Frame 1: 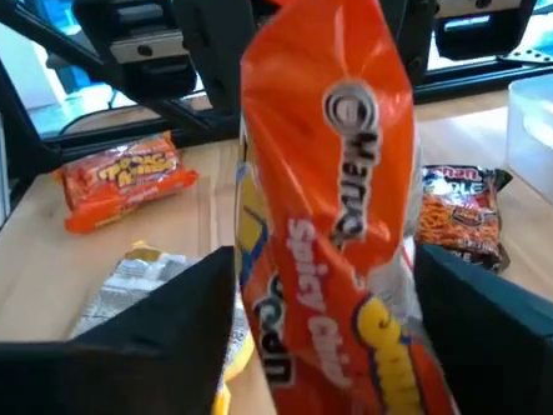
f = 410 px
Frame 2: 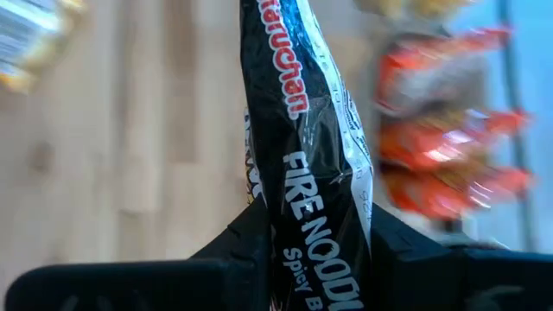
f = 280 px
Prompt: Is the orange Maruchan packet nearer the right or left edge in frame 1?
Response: left

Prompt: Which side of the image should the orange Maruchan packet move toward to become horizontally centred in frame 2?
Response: left

